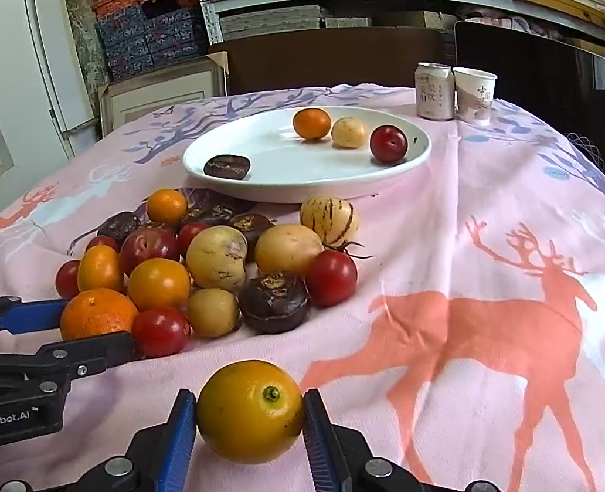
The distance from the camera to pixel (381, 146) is 0.345 meters.
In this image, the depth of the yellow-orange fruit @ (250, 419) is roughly 0.097 meters.
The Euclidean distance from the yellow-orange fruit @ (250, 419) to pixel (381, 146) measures 0.306 meters.
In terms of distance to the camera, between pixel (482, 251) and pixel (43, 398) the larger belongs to pixel (482, 251).
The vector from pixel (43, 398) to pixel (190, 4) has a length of 1.693 meters.
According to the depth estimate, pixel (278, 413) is 0.099 meters from the camera.
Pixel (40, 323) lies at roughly 0.166 meters from the camera.
